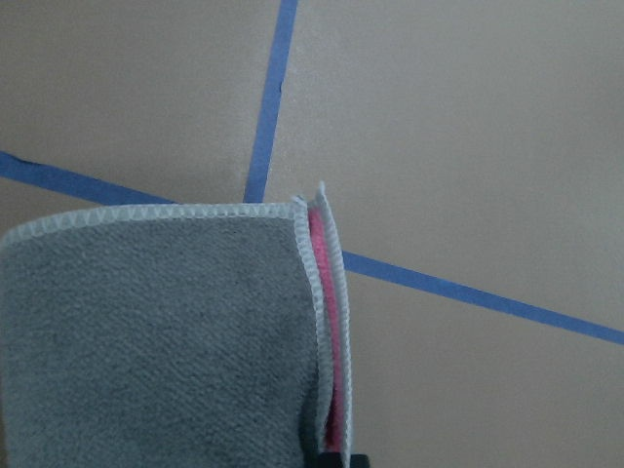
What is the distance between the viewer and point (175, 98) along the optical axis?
8.55 inches

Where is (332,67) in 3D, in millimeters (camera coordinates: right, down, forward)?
(12, -98, 265)

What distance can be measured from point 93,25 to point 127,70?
24 millimetres

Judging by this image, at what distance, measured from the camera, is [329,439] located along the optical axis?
180 mm

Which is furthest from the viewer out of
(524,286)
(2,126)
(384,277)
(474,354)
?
(524,286)

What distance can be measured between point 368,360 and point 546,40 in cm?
30.9

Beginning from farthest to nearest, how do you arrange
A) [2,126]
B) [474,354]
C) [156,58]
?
[474,354], [156,58], [2,126]

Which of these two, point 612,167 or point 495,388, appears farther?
point 612,167

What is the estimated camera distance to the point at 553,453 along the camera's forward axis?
11.61 inches

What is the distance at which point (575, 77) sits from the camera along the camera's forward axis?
382 millimetres

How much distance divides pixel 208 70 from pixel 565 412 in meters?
0.314

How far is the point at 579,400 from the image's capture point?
12.42 inches

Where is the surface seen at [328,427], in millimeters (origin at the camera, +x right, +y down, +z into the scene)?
(6, 77, 181)

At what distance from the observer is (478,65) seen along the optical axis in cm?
32.6

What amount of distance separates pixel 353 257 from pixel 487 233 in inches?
4.27

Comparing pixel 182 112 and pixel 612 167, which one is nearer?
pixel 182 112

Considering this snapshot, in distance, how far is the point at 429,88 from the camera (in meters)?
0.299

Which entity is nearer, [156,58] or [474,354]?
[156,58]

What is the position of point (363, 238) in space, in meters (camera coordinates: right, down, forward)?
(0.029, 0.001, 0.253)

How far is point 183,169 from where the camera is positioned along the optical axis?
0.213 metres

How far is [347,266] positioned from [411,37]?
6.49 inches

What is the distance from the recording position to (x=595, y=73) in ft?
1.304

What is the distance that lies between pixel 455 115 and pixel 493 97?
0.045 metres
